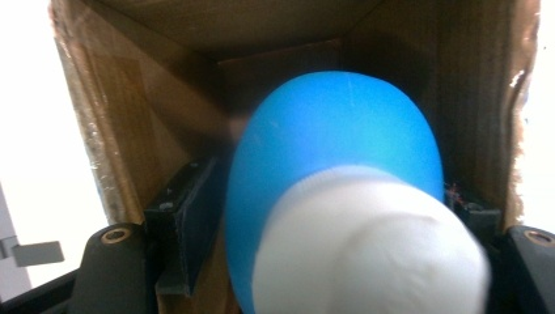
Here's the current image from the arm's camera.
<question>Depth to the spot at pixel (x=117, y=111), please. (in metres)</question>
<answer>~0.070 m</answer>
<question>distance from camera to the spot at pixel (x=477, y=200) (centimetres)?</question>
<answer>~6.8 cm</answer>
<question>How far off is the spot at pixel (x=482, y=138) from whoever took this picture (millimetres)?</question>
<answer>~74 mm</answer>
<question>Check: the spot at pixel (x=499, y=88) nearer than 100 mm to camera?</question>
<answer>yes</answer>
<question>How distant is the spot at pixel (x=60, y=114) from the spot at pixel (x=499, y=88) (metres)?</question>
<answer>~0.298 m</answer>
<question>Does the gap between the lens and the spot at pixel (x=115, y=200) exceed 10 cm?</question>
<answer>no</answer>
